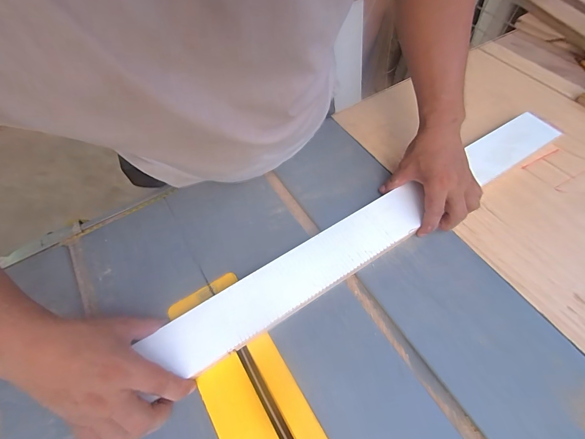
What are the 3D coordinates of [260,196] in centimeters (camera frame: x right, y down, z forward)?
(-5.0, -3.6, 46.4)

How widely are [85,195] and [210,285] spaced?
123.3 cm

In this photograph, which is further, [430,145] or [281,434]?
[430,145]

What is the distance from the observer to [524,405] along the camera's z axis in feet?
1.011

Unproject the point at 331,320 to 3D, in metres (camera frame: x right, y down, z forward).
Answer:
(0.047, 0.122, 0.361)

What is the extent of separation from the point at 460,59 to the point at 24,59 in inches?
17.62

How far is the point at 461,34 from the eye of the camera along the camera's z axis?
37.0cm

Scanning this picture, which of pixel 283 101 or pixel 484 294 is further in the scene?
pixel 484 294

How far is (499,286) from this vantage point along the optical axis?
1.240 feet

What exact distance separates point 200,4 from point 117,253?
1.144 feet

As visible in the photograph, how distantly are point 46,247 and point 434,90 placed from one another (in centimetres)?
59.4

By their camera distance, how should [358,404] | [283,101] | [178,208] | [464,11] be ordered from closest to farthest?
[283,101] < [358,404] < [464,11] < [178,208]

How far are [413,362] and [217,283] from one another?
0.841 ft

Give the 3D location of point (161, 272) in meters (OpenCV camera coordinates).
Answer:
(-0.176, 0.071, 0.399)

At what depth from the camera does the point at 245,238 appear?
0.424 m

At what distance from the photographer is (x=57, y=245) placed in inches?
17.19

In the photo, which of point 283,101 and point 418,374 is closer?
point 283,101

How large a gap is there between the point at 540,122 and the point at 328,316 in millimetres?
500

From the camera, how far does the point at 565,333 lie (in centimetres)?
34.5

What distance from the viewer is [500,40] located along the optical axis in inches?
27.66

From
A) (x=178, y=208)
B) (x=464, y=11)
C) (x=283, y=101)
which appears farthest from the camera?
(x=178, y=208)

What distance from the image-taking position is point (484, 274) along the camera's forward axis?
0.387m

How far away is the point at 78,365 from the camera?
0.864ft
